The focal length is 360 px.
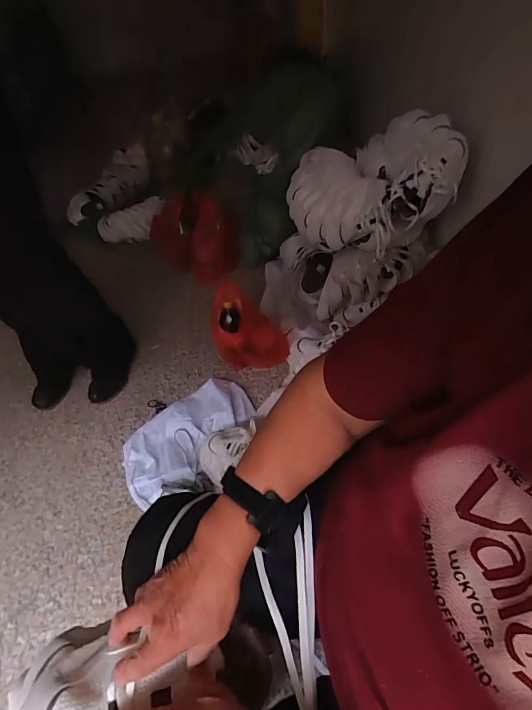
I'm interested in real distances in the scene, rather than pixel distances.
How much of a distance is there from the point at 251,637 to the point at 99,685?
0.15m

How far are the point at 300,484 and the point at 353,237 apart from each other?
72.6cm

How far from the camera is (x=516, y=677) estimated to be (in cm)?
18.7

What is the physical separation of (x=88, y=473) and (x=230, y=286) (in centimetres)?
77.1

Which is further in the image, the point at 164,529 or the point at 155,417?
the point at 155,417

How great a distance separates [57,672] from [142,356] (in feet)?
3.02

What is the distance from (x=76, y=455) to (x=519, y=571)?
1.03 metres

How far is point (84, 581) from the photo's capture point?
0.79 metres

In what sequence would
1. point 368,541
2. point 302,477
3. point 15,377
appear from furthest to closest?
point 15,377 > point 302,477 > point 368,541

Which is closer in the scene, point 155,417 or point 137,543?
point 137,543

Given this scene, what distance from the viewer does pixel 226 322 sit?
3.334 feet

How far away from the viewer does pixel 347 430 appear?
14.45 inches

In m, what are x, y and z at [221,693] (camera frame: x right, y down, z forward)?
(-0.037, 0.281, 0.302)

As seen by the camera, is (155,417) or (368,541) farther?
(155,417)

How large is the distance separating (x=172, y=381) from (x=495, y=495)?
1.00 m

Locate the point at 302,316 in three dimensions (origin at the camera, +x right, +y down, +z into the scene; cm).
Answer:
(11.5, -12.0, 114.2)

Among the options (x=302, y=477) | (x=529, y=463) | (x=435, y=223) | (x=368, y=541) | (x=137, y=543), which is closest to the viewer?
(x=529, y=463)

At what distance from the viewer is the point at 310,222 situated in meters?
0.93

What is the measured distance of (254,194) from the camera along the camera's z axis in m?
1.21

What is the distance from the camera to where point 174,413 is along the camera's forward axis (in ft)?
3.27

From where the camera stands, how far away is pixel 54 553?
2.730ft

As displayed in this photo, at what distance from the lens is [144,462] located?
3.081ft

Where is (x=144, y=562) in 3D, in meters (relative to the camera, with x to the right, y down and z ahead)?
(-0.140, 0.240, 0.419)
